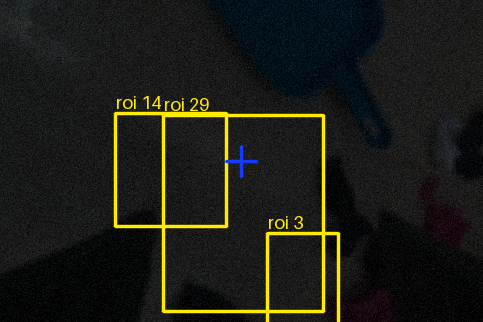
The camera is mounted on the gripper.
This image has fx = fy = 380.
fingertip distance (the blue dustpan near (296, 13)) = 19 centimetres
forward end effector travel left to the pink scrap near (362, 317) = 3 centimetres
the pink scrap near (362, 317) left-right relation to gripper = right
